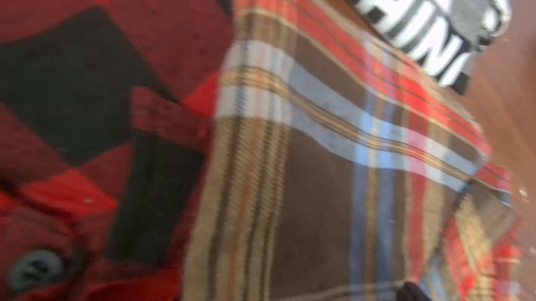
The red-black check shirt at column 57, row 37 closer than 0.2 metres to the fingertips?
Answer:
Yes.
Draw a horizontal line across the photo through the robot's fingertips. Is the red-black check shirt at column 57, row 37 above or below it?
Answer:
Above.
